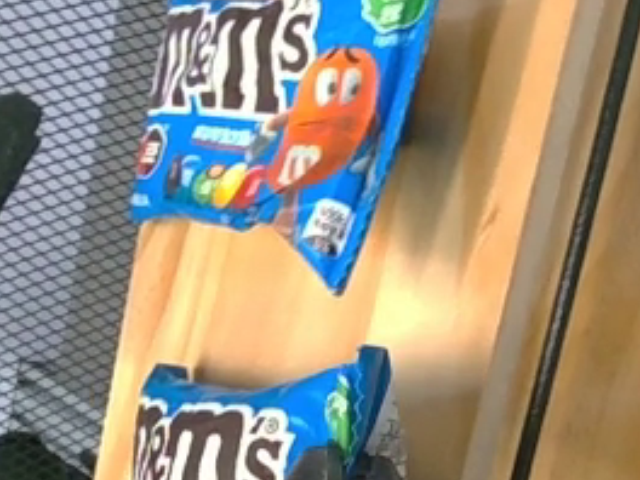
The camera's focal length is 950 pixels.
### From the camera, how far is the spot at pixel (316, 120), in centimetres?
About 18.5 cm.

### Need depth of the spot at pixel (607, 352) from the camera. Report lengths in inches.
Somewhere near 12.7 in.

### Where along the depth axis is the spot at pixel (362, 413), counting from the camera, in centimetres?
Estimated at 13.7 cm.

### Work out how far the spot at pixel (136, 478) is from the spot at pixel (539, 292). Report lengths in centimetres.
Around 9.5 cm.

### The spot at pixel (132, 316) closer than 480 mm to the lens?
yep

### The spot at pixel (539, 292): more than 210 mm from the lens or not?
nope

